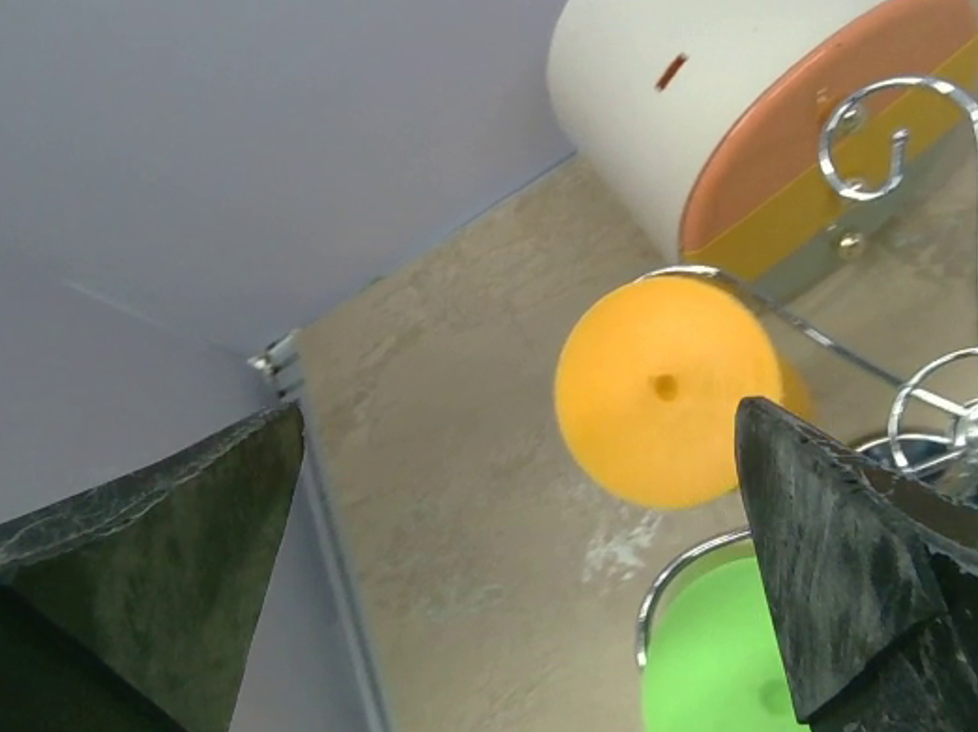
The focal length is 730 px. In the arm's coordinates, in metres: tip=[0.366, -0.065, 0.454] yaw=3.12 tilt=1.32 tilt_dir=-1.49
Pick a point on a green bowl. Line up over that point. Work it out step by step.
Green bowl: pixel (716, 680)
Spot straight below the gripper: (646, 504)
Gap right in the image ≈ 0.018 m
Gap up in the image ≈ -0.050 m
Image right, in the arm's axes = (cos(yaw), sin(yaw)) = (cos(3.12), sin(3.12)) = (-1.000, 0.022)
Image up, in the arm's axes = (-sin(yaw), cos(yaw)) = (-0.022, -1.000)
Move = gap right × image right + gap up × image up = 0.018 × (-1.000, 0.022) + (-0.050) × (-0.022, -1.000) = (-0.017, 0.050) m
New position = tip + move = (0.366, -0.065) + (-0.017, 0.050) = (0.349, -0.015) m
Length of the move = √((-0.017)² + 0.050²) = 0.053 m
Lined up before moving (within 0.02 m)? 0.053 ≥ 0.02, so no
